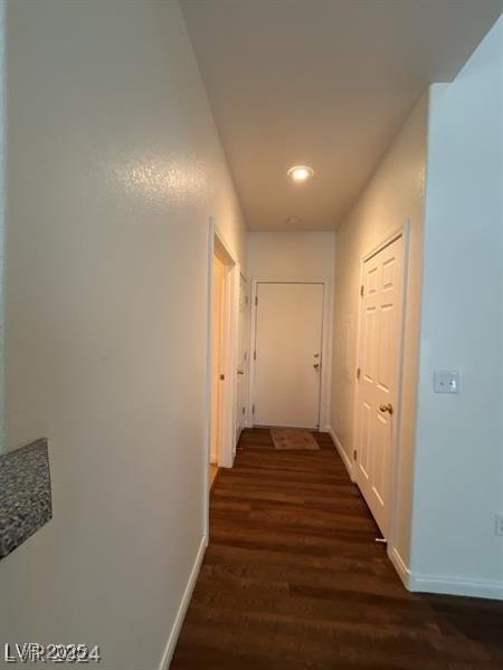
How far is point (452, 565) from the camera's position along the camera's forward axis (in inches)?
63.6

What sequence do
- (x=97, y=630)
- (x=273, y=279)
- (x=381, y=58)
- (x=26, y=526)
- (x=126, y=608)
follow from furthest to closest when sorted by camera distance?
(x=273, y=279) > (x=381, y=58) > (x=126, y=608) > (x=97, y=630) > (x=26, y=526)

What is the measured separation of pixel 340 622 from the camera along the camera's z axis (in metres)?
1.44

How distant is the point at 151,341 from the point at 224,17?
52.1 inches

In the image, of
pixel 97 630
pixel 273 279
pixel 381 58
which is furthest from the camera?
pixel 273 279

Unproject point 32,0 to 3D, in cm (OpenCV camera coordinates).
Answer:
(-35, -53, 50)

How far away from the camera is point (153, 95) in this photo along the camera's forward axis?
3.23 feet

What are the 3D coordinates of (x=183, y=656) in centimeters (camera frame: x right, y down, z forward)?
(-28, 131, 127)

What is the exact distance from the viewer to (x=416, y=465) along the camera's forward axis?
160 cm

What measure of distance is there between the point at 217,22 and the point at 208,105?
18.1 inches

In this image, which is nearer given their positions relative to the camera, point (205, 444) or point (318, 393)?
point (205, 444)

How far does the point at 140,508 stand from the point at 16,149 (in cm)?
95

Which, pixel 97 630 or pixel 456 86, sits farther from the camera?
pixel 456 86

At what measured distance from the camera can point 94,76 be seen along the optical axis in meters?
0.67

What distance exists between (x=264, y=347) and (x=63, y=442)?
3595 mm

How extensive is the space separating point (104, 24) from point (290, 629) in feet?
7.21

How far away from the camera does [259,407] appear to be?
417cm

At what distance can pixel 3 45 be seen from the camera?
446 mm

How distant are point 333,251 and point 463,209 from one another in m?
2.55

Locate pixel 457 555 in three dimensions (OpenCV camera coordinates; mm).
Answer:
(1062, 1137, 1611)

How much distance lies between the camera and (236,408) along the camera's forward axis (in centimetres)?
328

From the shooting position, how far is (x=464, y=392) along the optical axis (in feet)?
5.20

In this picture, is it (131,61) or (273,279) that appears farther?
(273,279)
